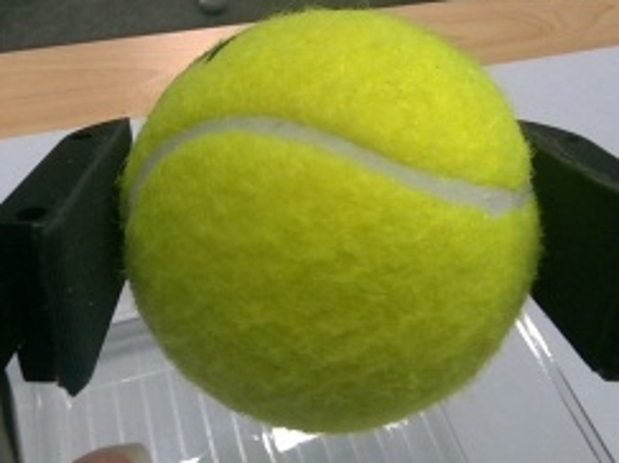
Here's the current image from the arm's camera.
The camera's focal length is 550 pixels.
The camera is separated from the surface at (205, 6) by 143.3 centimetres.
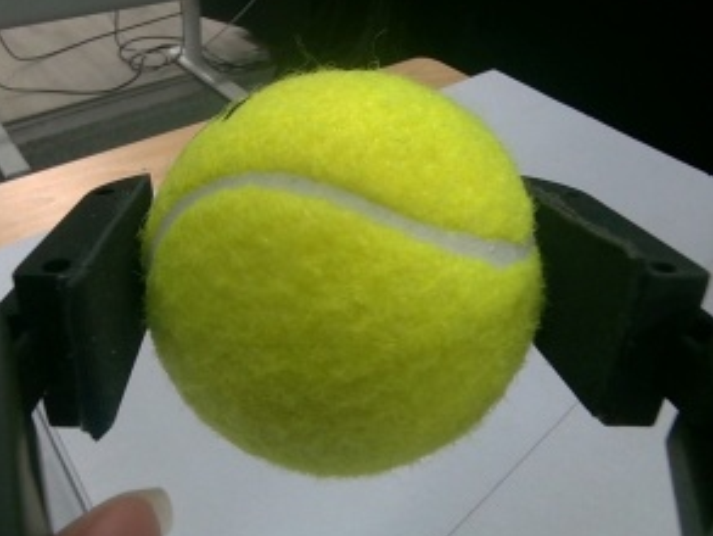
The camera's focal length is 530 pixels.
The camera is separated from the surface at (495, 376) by 8.7 centimetres.
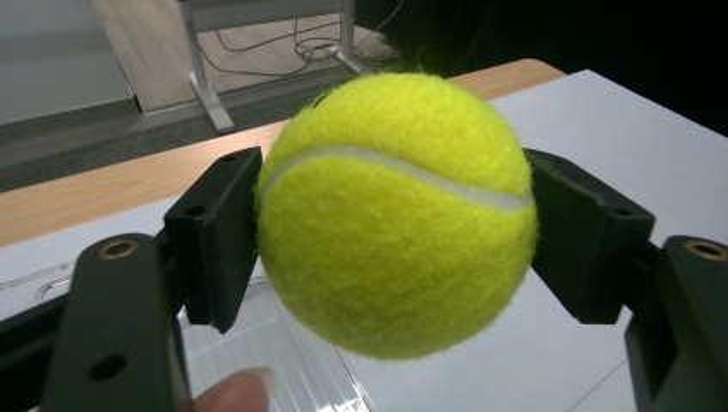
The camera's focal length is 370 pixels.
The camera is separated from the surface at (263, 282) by 26.8 centimetres.
